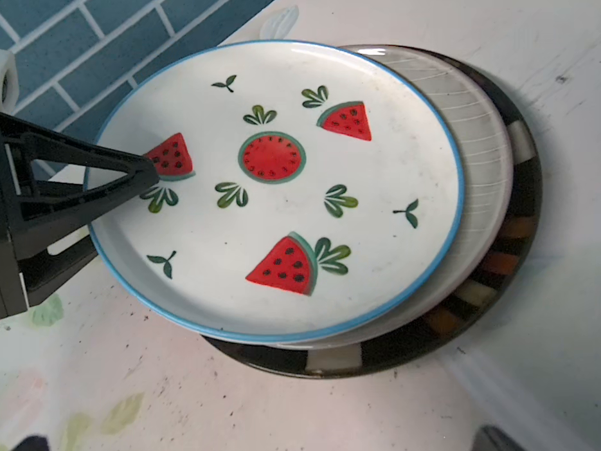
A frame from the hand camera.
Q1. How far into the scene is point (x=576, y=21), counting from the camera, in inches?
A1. 12.5 in

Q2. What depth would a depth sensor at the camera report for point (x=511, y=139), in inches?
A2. 9.9 in

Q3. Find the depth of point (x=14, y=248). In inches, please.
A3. 6.0 in

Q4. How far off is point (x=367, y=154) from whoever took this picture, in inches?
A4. 9.9 in

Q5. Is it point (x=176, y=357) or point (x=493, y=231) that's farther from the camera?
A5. Point (x=176, y=357)

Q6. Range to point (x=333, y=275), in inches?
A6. 8.5 in

